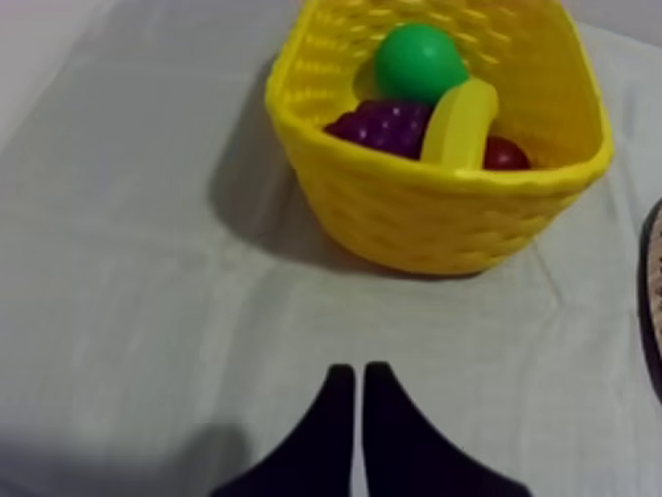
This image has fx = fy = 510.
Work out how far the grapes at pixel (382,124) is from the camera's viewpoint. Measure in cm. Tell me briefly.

31.7 centimetres, roughly.

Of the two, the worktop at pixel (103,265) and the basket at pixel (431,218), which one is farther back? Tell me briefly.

The worktop is more distant.

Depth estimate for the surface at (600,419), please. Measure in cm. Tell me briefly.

I'd estimate 25.3 centimetres.

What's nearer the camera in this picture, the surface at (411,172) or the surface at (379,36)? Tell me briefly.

Should be the surface at (411,172).

